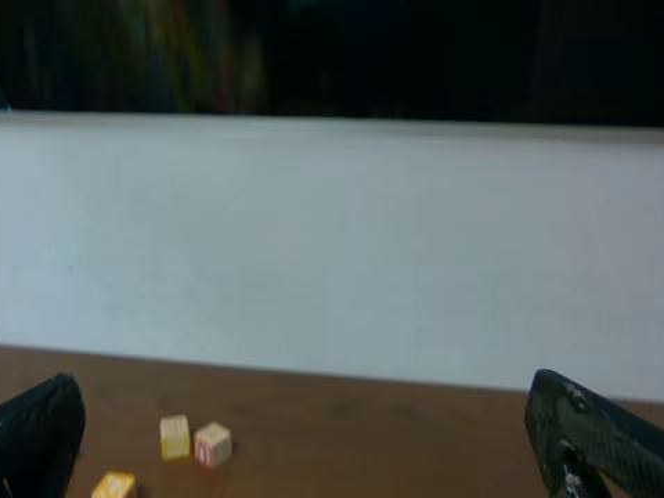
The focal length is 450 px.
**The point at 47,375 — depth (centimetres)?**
62.5 centimetres from the camera.

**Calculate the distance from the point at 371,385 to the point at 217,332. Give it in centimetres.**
Roughly 24.4 centimetres in a straight line.

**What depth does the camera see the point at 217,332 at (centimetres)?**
That's 67.4 centimetres.

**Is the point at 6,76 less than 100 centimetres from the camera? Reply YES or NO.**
YES.

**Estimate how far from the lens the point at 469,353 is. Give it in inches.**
Maybe 26.4 inches.

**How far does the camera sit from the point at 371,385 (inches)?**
It's about 26.5 inches away.

